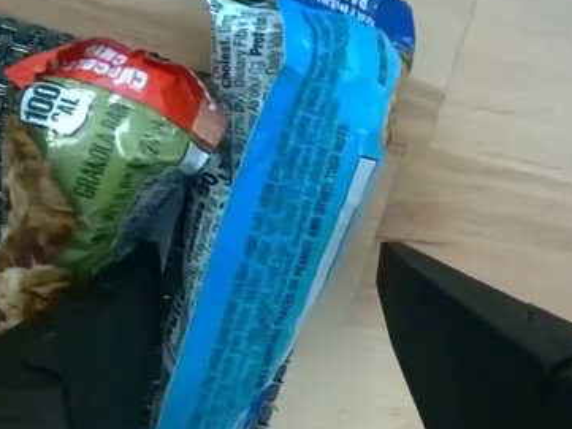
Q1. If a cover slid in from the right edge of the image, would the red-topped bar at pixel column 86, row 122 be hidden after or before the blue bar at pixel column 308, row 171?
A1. After

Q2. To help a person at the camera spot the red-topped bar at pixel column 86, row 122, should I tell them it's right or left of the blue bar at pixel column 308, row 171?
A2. Left

